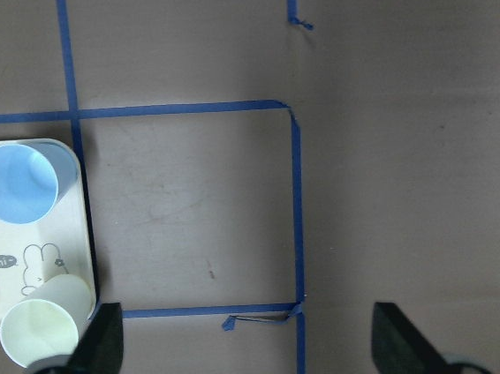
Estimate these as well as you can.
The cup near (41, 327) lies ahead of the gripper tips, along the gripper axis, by 27.8 centimeters.
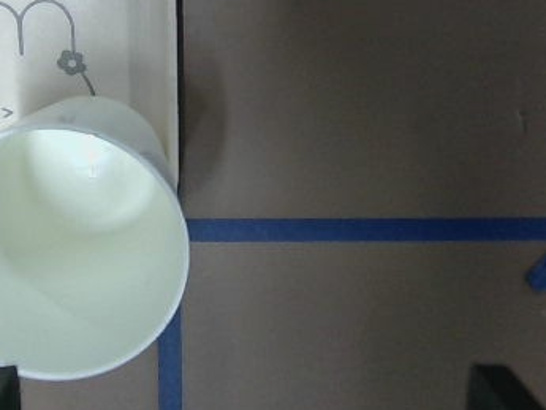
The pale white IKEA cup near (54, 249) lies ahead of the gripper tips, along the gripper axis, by 11.8 centimeters.
